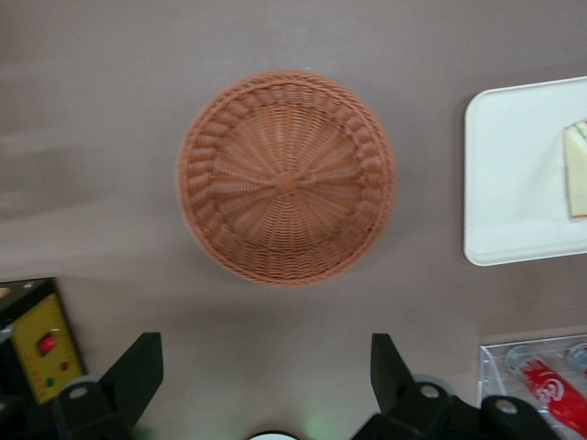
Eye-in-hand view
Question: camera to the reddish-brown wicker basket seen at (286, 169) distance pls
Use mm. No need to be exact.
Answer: 514 mm

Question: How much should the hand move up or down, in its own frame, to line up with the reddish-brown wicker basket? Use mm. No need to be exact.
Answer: 73 mm up

